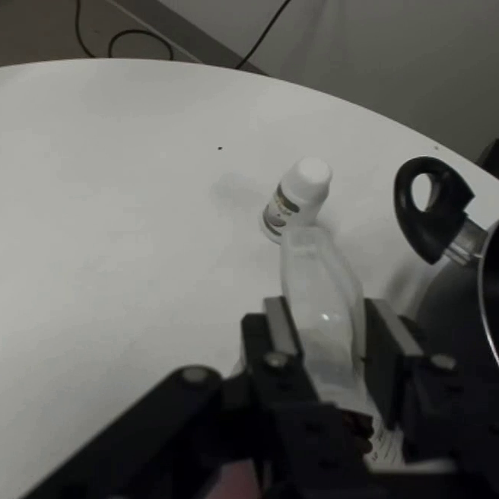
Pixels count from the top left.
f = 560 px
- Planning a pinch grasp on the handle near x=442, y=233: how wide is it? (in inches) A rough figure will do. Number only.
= 2
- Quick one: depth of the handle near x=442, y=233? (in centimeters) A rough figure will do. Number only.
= 36
